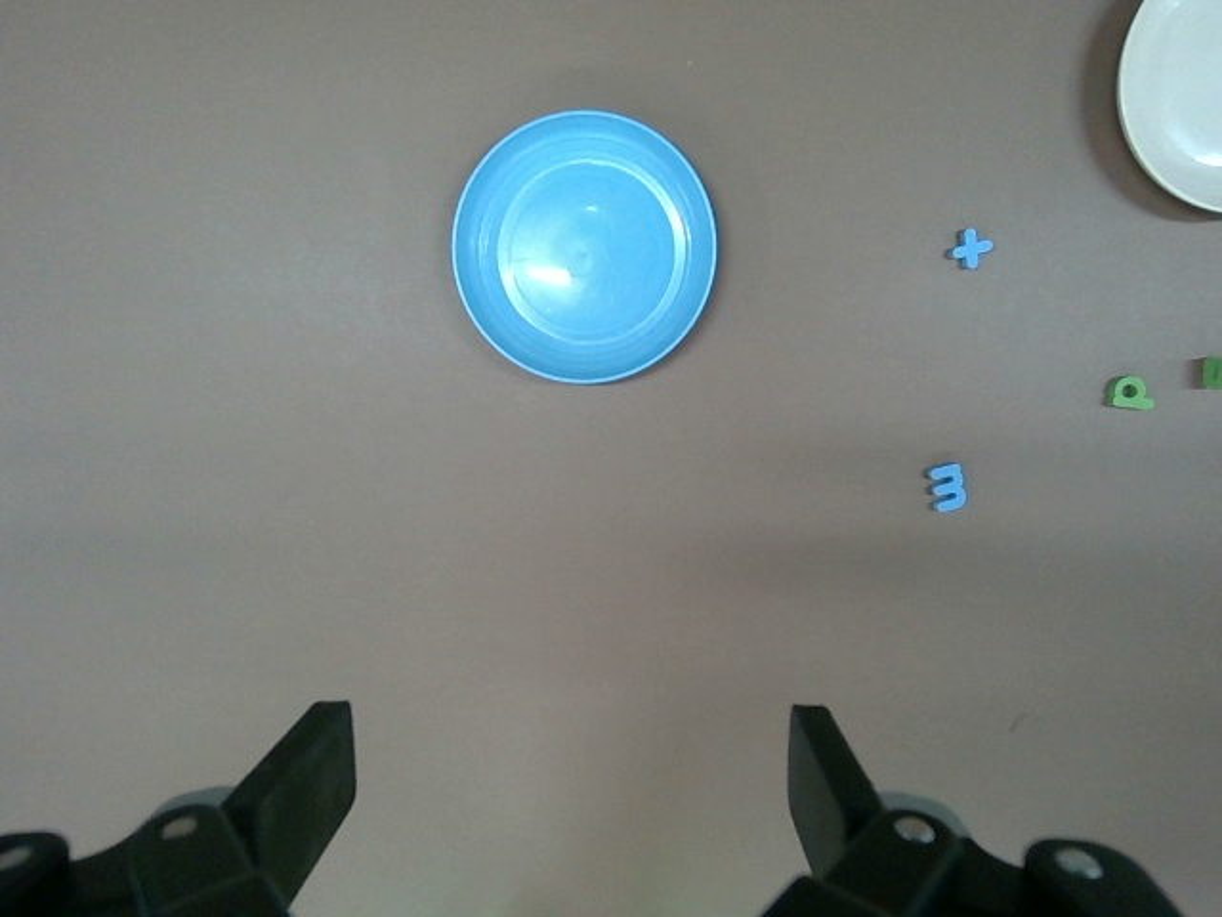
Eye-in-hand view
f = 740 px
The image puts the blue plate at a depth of 56.8 cm.
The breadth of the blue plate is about 19.7 cm.
